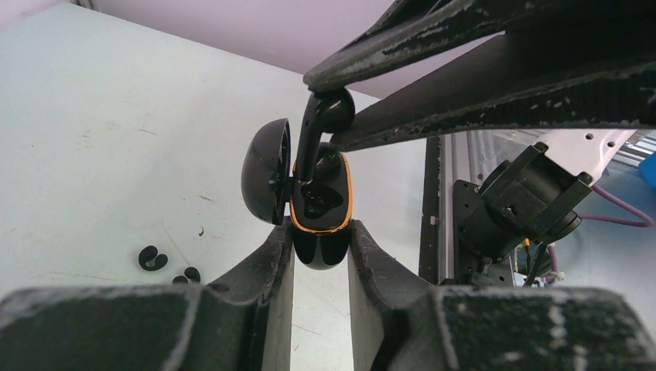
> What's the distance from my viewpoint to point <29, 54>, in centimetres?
Looks like 49.4cm.
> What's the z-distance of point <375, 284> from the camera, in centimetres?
The depth is 7.8cm.
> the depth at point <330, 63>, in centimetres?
About 9.2cm.
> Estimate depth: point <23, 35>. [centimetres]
Roughly 51.8cm.
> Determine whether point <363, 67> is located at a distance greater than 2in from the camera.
yes
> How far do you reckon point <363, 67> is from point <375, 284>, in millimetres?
Somewhere around 54mm.
